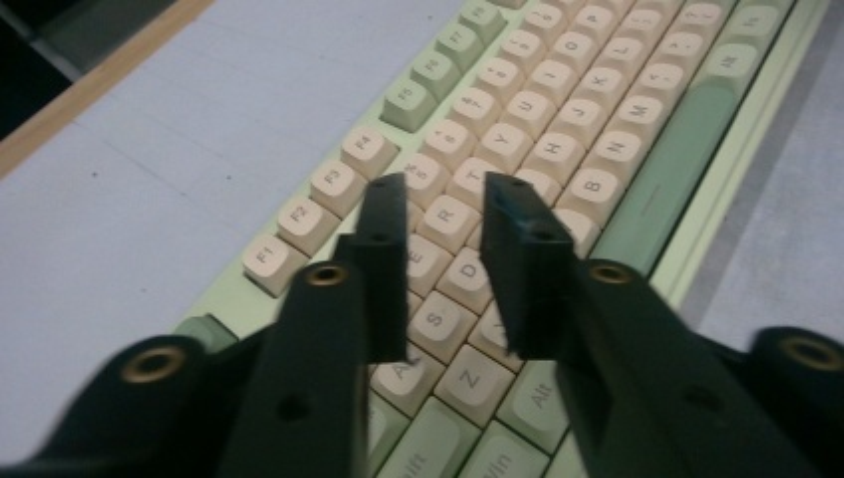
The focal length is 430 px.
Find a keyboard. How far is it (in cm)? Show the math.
Location: (608, 98)
Opposite edges: (393, 85), (682, 300)
Span in pixels = √((682 - 393)² + (300 - 85)²) = 360 px
Actual span ≈ 13.3 cm
Distance from the camera = focal length · actual span / span in pixels = 430 · 13.3 / 360 = 15.9 cm
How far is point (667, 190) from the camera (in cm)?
13.9
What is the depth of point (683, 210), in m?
0.144
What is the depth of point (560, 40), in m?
0.181
